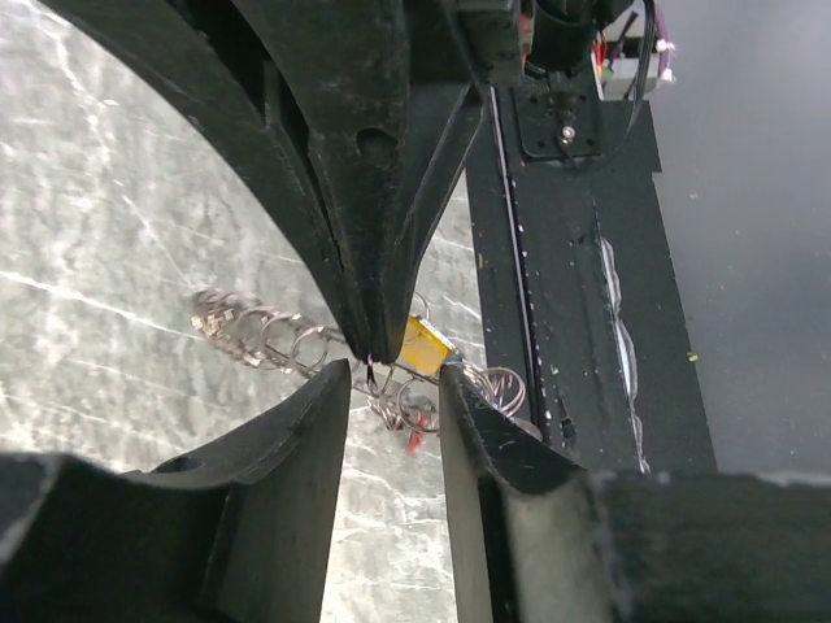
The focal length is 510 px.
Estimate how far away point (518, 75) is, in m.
0.127
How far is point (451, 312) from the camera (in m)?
0.378
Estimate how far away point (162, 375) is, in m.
0.358
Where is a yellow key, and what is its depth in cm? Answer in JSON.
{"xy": [425, 349], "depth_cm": 17.4}
